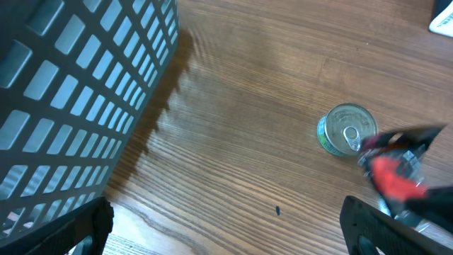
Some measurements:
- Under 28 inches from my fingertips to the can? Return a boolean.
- True
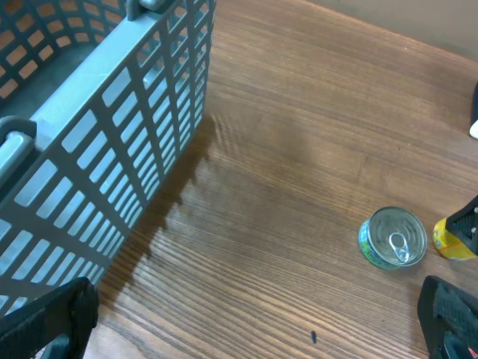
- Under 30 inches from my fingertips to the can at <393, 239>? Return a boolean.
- True
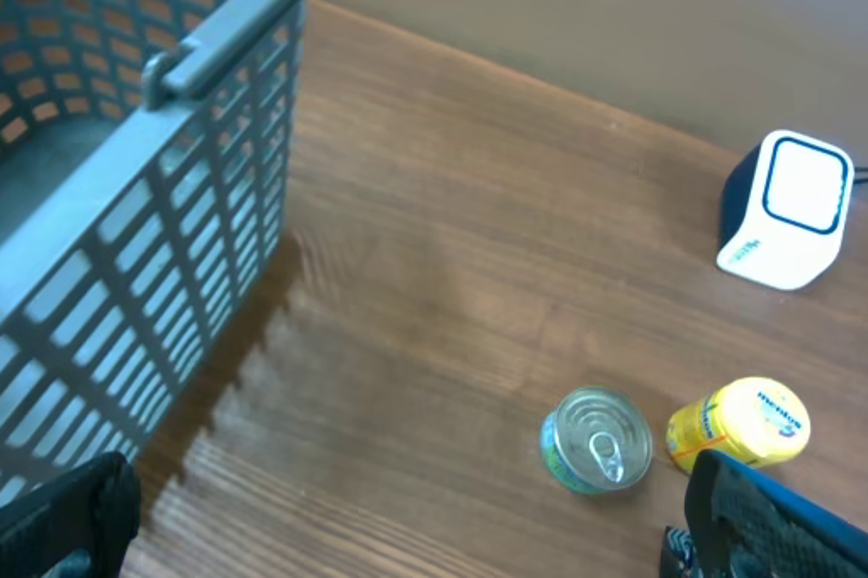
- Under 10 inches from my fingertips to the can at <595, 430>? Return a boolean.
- False
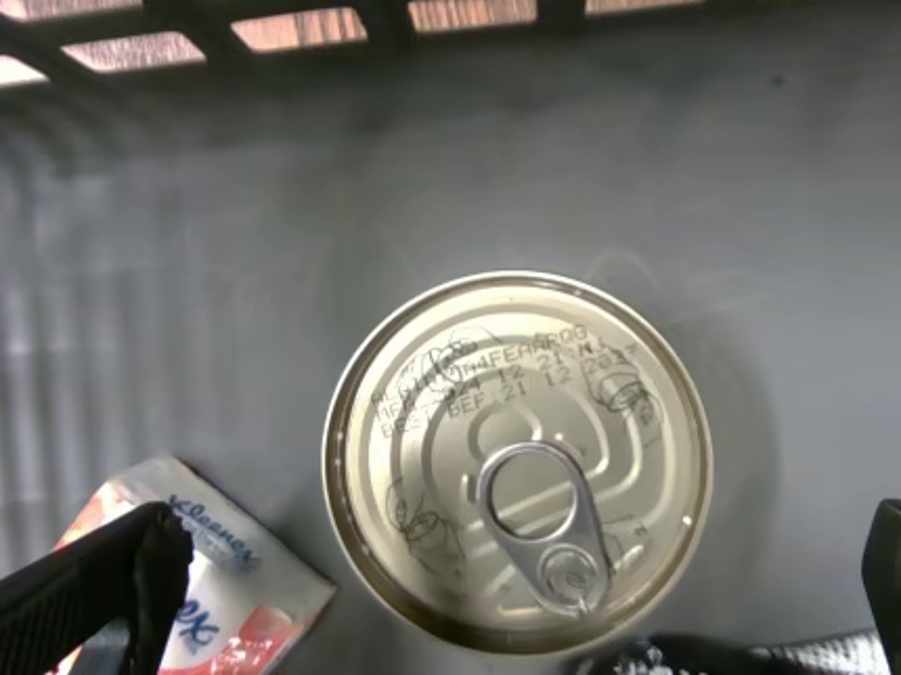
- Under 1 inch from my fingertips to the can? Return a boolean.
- False
